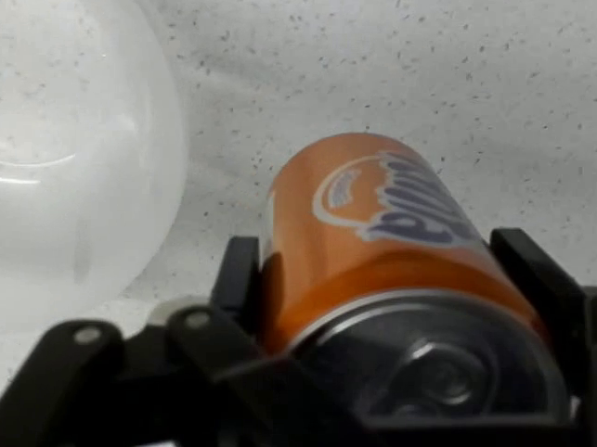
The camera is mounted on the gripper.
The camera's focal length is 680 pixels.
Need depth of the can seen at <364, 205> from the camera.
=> Roughly 15 centimeters.
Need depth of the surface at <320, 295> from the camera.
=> Roughly 13 centimeters.
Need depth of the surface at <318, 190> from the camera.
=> Roughly 17 centimeters.
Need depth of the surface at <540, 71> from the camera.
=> Roughly 35 centimeters.
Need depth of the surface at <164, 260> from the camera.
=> Roughly 39 centimeters.
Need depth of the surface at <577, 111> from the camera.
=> Roughly 36 centimeters.
